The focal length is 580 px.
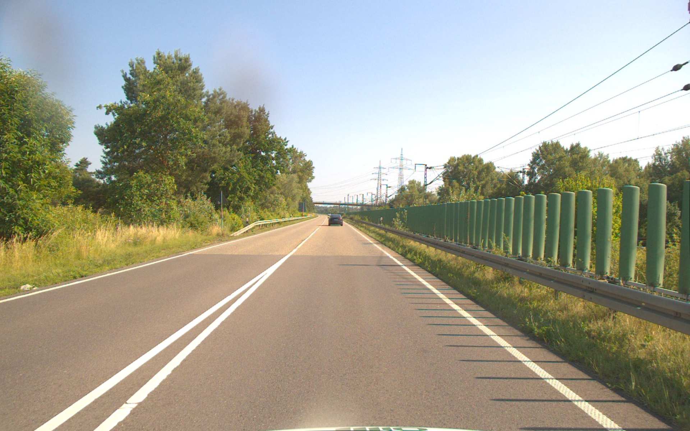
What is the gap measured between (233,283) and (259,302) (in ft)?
9.37

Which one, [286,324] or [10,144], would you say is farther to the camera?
[10,144]

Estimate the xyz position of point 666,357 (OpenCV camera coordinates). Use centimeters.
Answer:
(320, 141, 588)

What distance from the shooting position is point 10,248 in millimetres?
14682

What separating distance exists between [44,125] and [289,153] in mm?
45839

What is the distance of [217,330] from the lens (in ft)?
25.1

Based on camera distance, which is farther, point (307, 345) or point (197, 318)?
point (197, 318)

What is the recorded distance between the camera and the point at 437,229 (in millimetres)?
21668

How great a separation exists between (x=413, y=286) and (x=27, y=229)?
11726 millimetres

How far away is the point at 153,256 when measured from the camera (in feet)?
67.4

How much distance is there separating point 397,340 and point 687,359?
308cm

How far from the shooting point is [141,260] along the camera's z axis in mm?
18111

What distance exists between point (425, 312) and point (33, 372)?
18.3 feet

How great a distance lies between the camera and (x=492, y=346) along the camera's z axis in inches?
274

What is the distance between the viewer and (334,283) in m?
12.7

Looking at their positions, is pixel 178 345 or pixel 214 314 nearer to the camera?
pixel 178 345

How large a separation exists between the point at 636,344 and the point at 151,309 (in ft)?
22.5

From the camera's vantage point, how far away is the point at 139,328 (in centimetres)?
776

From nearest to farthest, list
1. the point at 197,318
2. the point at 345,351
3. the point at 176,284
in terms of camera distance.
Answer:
the point at 345,351, the point at 197,318, the point at 176,284

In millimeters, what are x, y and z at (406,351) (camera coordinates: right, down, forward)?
(639, 1515, 6589)

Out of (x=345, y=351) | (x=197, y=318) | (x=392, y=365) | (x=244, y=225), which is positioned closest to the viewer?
(x=392, y=365)

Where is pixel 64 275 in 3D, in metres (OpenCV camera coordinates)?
(-6.41, 1.35, 13.01)

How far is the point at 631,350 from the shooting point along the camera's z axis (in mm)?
6270
